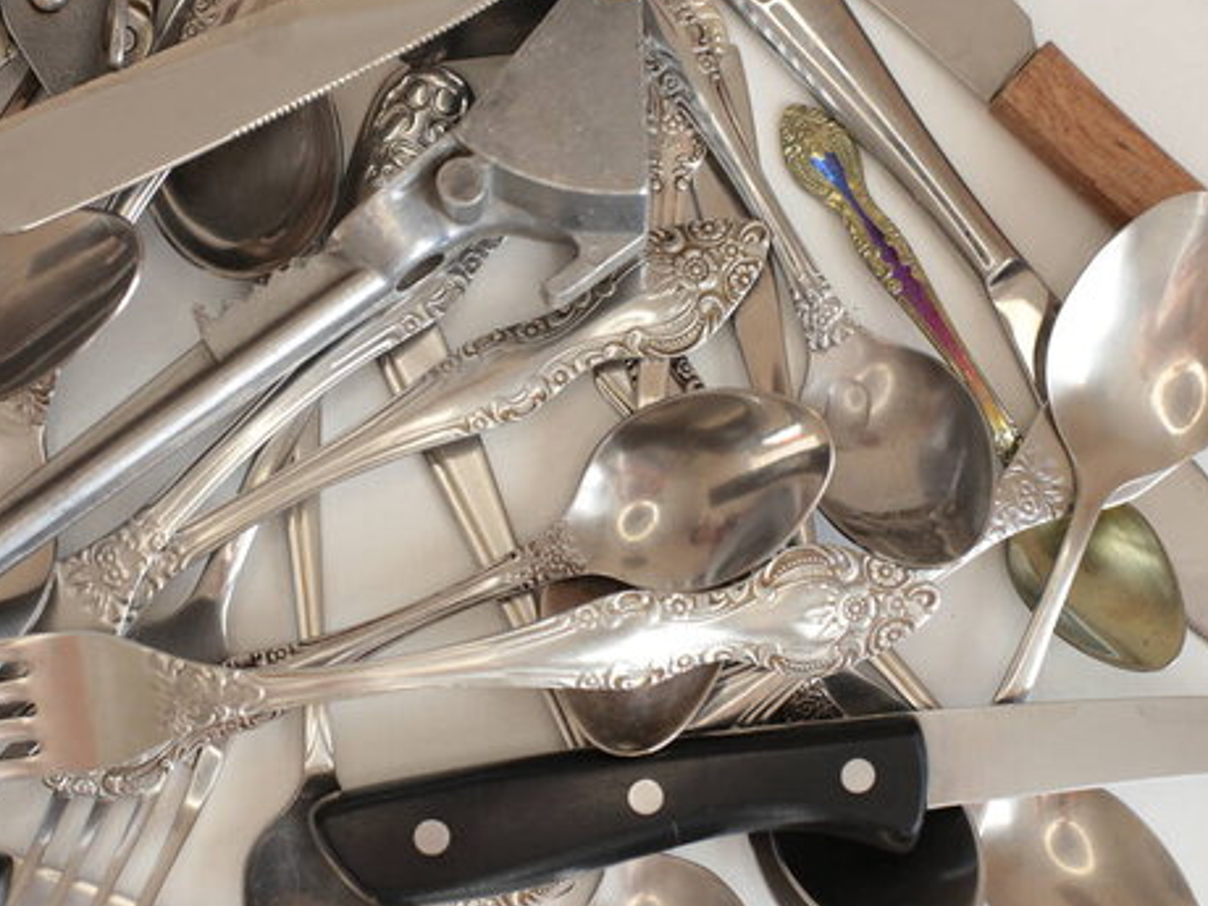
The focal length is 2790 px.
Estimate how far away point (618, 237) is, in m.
0.462
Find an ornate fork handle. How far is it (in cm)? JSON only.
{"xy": [597, 642], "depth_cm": 45.3}
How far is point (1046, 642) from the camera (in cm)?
47.3
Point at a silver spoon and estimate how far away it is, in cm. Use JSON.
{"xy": [852, 368], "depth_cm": 48.4}
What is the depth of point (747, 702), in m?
0.469
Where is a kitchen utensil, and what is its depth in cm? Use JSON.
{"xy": [206, 697], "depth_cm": 45.2}
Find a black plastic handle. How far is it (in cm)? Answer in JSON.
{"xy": [621, 810], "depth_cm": 45.8}
